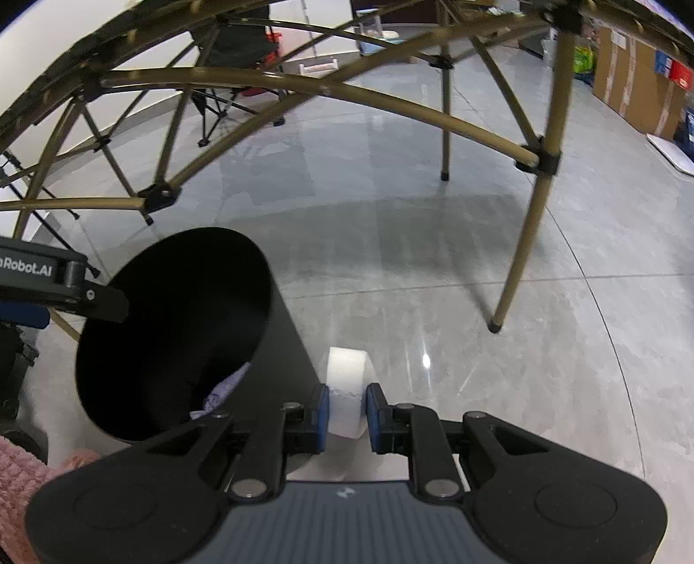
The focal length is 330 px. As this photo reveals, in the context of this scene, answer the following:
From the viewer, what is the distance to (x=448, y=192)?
0.717m

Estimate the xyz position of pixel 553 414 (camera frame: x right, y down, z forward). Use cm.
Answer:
(30.7, 18.8, 38.5)

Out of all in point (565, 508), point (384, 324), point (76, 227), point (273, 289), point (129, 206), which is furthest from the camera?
point (76, 227)

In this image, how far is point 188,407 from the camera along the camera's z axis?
0.400 metres

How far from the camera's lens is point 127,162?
123.0 centimetres

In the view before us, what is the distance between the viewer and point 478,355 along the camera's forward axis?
1.528 feet

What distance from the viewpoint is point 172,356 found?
0.374 meters

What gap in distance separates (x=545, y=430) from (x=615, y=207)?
2.192ft

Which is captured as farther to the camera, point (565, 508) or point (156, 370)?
point (156, 370)

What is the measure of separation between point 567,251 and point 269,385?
24.98 inches

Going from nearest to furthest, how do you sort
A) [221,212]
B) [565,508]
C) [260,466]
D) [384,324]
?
[565,508] < [260,466] < [384,324] < [221,212]

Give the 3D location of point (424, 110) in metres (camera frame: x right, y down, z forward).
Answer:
(0.060, -0.137, 0.230)

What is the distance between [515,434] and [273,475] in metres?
0.062

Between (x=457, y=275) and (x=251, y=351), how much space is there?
1.219ft

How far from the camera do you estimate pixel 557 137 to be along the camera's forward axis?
233 mm

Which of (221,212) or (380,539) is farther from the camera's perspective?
(221,212)

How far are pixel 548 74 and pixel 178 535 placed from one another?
94.12 inches

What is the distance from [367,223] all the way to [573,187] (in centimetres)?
58.3

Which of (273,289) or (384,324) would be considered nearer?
(273,289)

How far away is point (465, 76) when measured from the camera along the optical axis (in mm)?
1333

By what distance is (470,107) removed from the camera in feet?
3.440

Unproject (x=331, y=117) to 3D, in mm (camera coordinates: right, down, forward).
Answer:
(-53, -590, 1066)

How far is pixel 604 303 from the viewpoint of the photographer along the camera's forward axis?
48.4 cm
